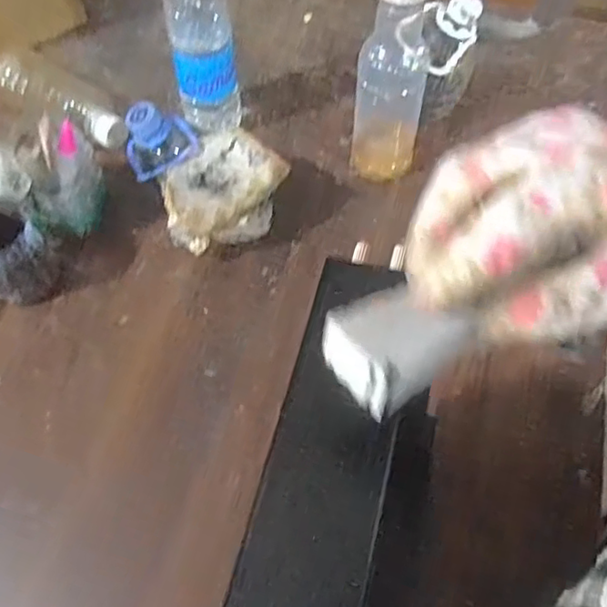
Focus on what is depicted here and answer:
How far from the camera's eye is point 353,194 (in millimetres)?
631

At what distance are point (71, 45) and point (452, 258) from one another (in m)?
0.699

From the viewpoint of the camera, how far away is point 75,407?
511mm

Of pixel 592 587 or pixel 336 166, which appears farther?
pixel 336 166

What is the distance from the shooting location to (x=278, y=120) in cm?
68.1

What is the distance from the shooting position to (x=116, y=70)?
73.6 centimetres

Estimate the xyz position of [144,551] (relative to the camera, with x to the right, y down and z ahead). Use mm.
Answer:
(-121, 189, 457)

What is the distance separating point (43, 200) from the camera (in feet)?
1.782

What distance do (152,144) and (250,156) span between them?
0.323 feet

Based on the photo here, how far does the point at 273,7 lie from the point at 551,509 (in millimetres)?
675

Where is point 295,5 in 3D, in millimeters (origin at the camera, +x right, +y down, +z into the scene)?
(-11, -387, 793)

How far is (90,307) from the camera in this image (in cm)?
55.6

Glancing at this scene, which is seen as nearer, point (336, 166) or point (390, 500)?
point (390, 500)

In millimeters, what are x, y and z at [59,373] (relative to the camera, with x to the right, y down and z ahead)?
(-212, 61, 524)

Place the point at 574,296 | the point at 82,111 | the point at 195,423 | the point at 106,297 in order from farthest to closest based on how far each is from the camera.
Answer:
1. the point at 82,111
2. the point at 106,297
3. the point at 195,423
4. the point at 574,296

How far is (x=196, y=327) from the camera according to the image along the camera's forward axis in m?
0.553

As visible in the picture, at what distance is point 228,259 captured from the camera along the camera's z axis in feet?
1.916

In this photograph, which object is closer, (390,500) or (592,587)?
(592,587)

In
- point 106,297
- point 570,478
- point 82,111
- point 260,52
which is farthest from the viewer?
point 260,52

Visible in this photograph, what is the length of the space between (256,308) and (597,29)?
56.6cm

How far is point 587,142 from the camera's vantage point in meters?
0.212

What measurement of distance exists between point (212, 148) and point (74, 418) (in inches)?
10.70

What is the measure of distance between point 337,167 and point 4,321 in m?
0.362
